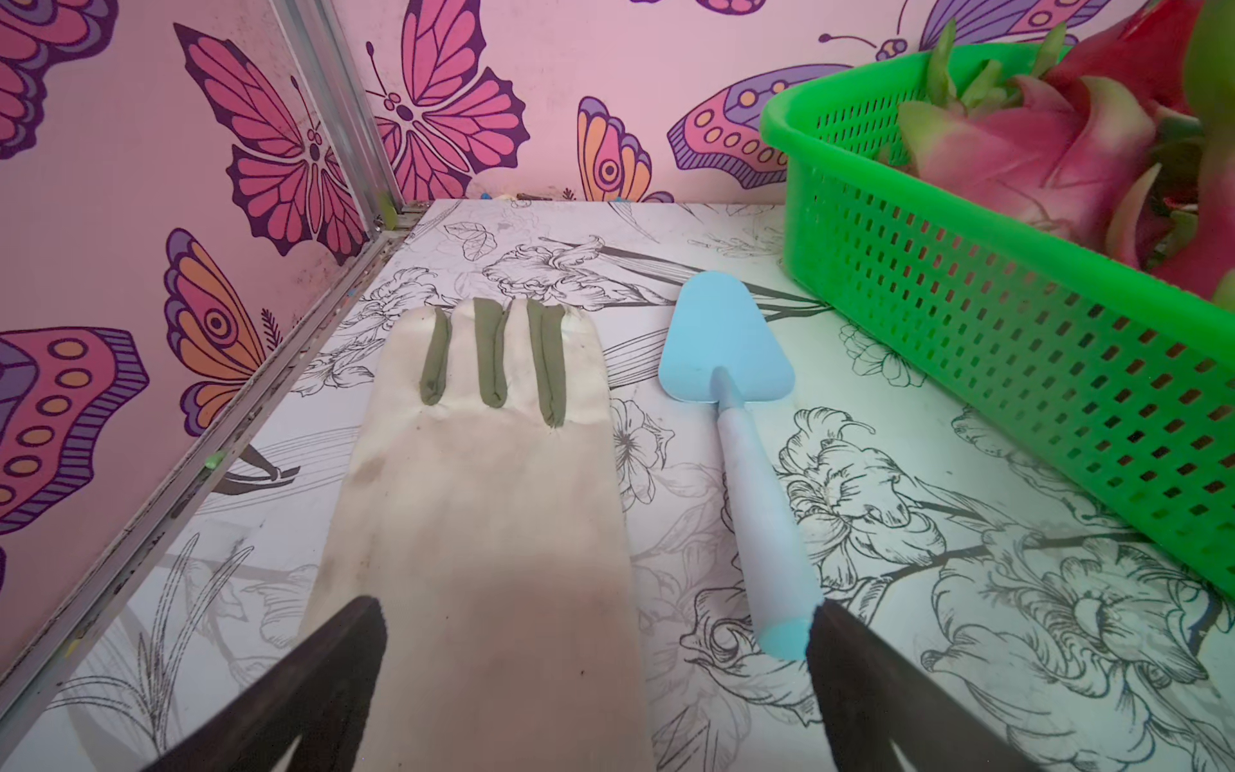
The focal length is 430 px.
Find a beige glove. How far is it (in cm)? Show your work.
Position in the image: (478, 532)
Edge pixels: (321, 561), (624, 527)
Apparent size = √((624 - 321)² + (561 - 527)²) = 305 px
Actual size ≈ 13.0 cm
Distance = focal length × actual size / apparent size = 430 × 13.0 / 305 = 18.3 cm
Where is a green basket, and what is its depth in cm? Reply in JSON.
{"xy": [1087, 355], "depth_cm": 16.6}
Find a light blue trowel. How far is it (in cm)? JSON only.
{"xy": [727, 365], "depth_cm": 24.8}
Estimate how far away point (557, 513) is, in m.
0.196
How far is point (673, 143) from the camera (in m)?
0.392
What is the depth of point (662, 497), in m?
0.206
